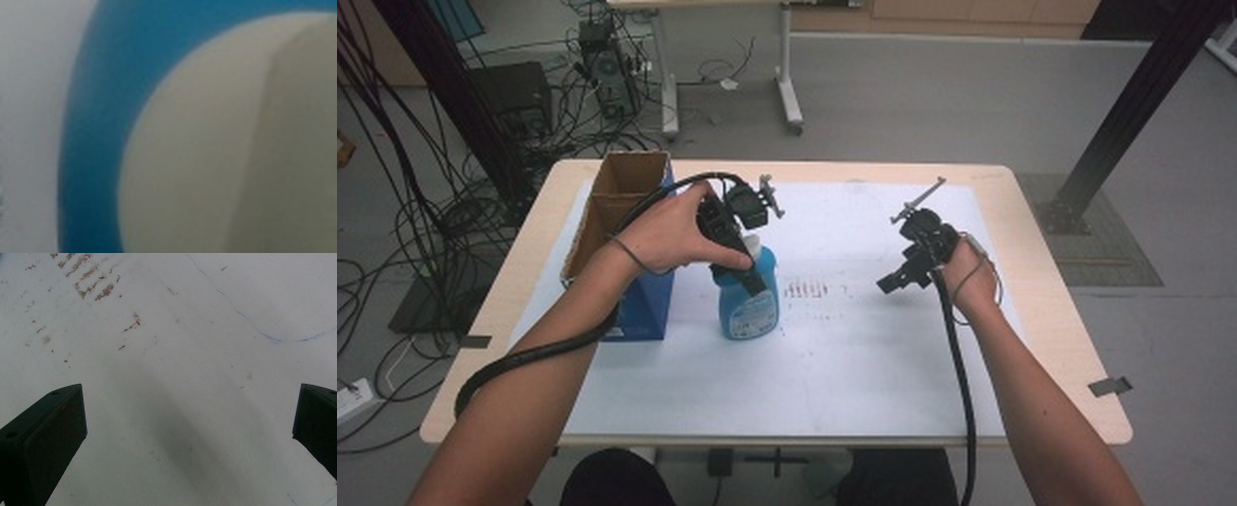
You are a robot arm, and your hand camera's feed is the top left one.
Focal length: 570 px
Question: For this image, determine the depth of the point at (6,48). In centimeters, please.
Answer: 23 centimeters

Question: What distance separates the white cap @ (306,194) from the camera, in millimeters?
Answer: 41 millimeters

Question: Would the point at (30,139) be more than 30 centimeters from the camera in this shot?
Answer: no

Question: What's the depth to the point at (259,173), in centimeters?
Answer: 4 centimeters

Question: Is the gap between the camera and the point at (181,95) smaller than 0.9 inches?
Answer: no

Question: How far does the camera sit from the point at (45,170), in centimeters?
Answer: 24 centimeters

